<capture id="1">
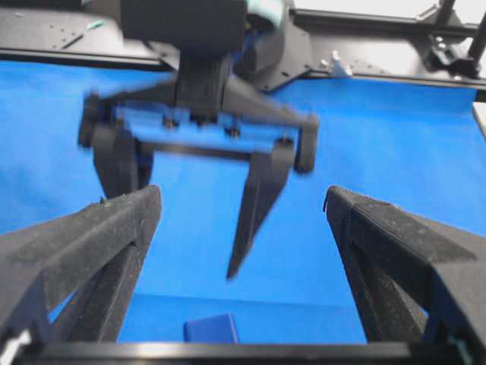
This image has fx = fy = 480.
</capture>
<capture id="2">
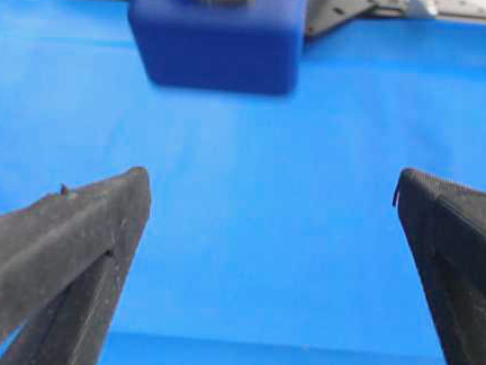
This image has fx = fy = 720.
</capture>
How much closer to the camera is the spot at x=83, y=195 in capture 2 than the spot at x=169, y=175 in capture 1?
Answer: 38.2 cm.
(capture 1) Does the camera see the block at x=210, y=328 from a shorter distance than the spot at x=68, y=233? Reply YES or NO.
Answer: NO.
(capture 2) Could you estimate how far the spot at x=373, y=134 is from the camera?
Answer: 55.2 cm.
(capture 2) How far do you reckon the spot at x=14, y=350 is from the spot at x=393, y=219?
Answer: 39.5 cm.
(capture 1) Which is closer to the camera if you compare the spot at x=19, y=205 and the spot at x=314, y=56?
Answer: The spot at x=19, y=205.
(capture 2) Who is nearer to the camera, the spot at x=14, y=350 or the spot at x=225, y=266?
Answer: The spot at x=14, y=350.
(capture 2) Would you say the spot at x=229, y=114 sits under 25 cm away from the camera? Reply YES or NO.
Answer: NO.
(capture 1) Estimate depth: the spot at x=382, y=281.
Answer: 13.4 cm.
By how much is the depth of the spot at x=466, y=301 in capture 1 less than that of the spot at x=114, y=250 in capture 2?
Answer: 5.9 cm.
